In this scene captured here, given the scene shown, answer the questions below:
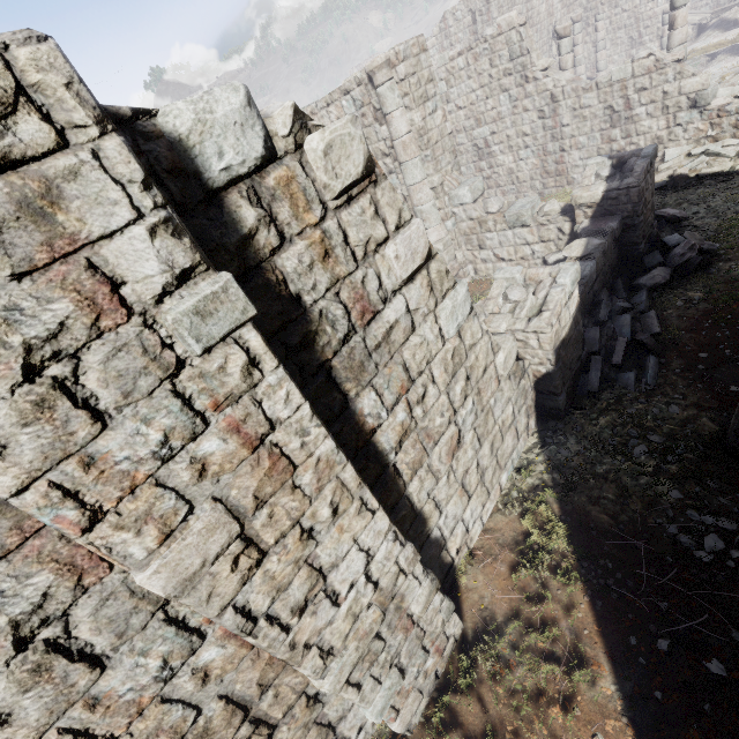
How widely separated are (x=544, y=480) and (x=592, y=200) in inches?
259

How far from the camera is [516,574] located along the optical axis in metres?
5.00

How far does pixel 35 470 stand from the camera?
153 centimetres

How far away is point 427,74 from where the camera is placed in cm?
969

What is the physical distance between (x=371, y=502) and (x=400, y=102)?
1035 centimetres

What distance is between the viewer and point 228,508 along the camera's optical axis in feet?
7.13

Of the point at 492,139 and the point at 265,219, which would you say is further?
the point at 492,139

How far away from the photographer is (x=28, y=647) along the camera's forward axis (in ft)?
6.30

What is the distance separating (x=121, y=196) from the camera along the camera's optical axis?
1.61 meters

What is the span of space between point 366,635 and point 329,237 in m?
3.42

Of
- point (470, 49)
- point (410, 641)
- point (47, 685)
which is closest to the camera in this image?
point (47, 685)

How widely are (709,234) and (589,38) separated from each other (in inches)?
1068

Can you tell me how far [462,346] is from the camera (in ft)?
14.9

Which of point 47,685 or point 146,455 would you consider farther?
point 47,685

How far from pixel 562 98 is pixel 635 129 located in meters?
2.65

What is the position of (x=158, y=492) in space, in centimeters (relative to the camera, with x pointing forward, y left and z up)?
(189, 108, -63)

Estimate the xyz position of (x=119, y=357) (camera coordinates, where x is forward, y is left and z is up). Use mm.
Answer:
(1684, 1139, 55)

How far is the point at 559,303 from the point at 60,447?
5972mm

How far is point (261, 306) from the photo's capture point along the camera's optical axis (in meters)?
2.57

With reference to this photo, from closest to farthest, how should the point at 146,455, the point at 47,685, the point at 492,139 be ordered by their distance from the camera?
the point at 146,455 < the point at 47,685 < the point at 492,139

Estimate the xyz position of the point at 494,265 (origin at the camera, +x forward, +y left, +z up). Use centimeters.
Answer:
(1148, -389, 325)

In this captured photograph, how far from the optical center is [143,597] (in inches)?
90.2
